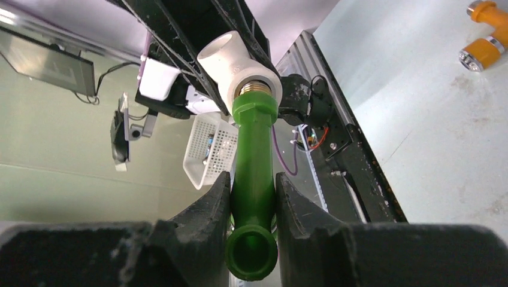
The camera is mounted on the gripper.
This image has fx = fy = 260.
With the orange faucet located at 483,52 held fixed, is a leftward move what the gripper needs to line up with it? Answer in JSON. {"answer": false}
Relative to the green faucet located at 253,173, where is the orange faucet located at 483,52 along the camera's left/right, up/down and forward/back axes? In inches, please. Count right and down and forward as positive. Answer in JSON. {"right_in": 11.4, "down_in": -5.1, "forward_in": 7.9}
